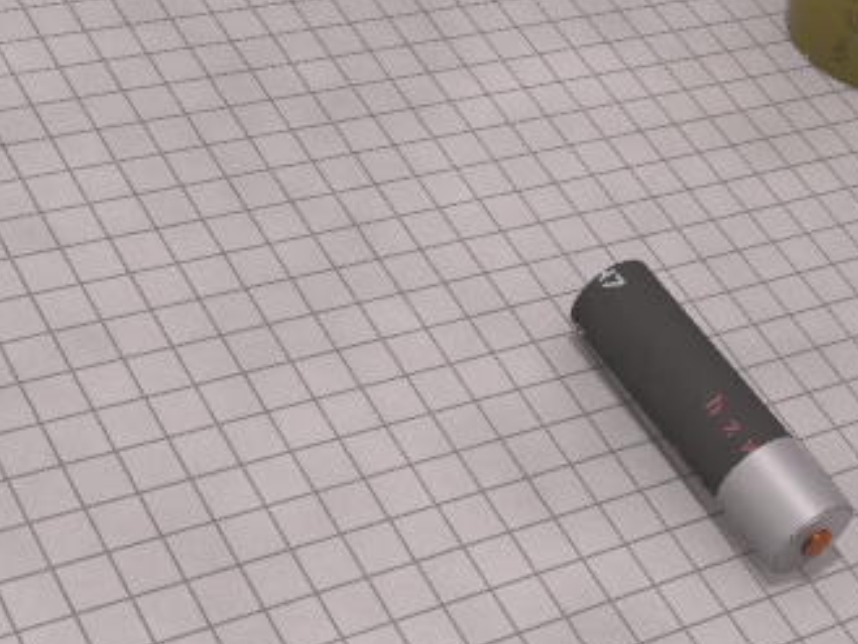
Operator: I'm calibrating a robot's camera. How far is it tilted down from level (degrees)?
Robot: 44
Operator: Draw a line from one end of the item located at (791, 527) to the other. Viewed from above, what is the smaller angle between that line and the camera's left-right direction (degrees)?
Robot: 58
